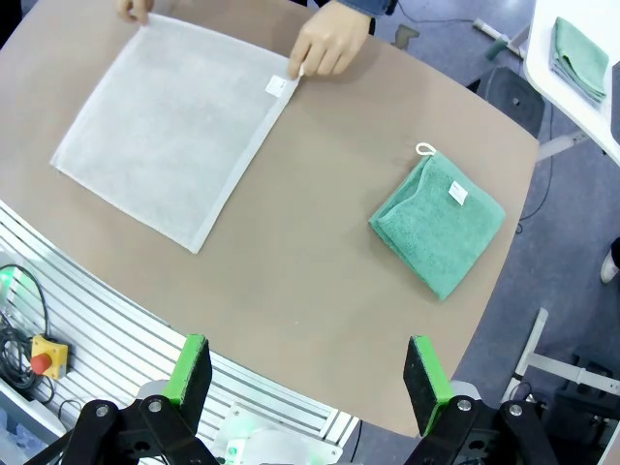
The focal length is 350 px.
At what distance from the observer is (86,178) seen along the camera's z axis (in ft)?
1.649

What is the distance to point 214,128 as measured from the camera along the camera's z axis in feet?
1.719

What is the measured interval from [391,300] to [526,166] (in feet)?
1.211

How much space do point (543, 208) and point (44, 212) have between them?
1976 mm

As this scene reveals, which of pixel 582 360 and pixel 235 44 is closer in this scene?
pixel 235 44

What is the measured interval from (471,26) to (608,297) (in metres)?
1.781

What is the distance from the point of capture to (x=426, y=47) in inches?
60.43

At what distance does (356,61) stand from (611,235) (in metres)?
2.038

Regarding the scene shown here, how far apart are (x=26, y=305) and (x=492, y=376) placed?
1804mm

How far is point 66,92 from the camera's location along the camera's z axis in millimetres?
511

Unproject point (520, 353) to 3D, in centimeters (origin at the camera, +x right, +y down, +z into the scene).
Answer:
(103.4, 55.6, 145.5)

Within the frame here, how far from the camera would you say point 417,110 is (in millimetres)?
553

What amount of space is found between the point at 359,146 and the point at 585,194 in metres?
1.827

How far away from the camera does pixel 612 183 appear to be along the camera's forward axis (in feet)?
5.250

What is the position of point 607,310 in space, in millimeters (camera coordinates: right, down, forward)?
(1766, 416, 1516)

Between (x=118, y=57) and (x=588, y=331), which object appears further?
(x=588, y=331)

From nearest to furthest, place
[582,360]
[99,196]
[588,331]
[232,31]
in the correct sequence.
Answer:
[99,196], [232,31], [582,360], [588,331]

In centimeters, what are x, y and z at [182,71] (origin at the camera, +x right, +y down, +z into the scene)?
(-22.2, -29.3, 52.9)

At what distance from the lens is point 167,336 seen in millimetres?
626

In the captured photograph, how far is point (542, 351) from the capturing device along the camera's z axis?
1464mm

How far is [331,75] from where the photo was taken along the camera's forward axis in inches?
21.53

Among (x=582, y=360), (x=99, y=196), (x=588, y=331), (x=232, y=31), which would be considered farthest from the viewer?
(x=588, y=331)

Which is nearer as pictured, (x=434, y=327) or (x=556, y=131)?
(x=434, y=327)
